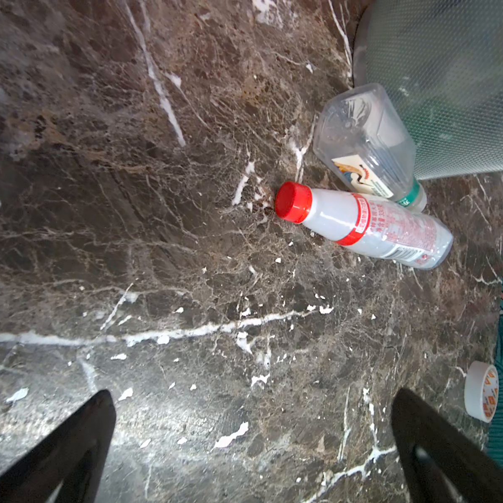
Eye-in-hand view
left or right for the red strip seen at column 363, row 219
Right
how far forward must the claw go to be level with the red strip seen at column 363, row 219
About 0.165 meters
